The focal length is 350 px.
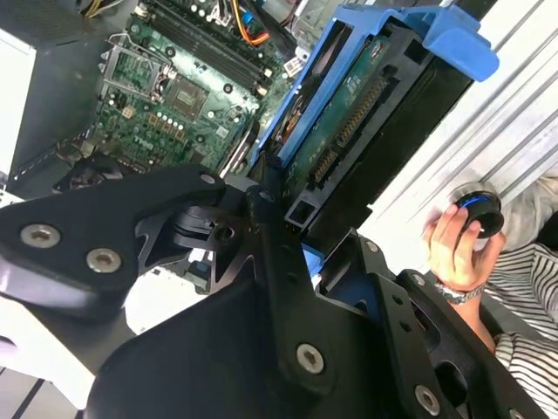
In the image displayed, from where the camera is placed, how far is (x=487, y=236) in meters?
0.455

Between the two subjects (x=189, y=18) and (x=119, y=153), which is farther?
(x=119, y=153)

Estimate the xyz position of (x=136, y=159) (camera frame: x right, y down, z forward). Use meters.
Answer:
(-0.190, -0.065, 0.464)

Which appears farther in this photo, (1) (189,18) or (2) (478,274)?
(2) (478,274)

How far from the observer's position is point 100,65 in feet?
1.225

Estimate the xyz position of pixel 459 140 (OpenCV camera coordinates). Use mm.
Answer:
(236, -88, 445)

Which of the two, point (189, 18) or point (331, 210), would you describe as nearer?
point (331, 210)

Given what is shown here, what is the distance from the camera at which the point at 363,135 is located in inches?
4.22

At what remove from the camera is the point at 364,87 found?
104 mm

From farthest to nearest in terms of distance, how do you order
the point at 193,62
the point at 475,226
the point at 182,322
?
the point at 475,226 > the point at 193,62 > the point at 182,322

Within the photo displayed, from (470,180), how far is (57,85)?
19.74 inches

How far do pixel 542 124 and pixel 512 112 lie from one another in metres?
0.044

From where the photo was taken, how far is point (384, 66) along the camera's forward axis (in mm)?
100

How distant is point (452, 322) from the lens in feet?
0.328

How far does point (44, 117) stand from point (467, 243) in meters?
0.496

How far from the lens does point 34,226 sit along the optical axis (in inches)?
2.60

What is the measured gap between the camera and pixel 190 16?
14.26 inches

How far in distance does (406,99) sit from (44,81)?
1.042 feet

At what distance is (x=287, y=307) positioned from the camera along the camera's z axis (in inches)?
2.81

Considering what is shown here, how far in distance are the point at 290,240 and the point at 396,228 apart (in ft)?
1.516

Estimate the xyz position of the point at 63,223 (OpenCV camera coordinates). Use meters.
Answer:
(-0.043, 0.003, 0.070)

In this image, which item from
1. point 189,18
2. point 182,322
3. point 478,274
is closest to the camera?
point 182,322

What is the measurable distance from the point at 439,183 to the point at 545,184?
39.5 cm
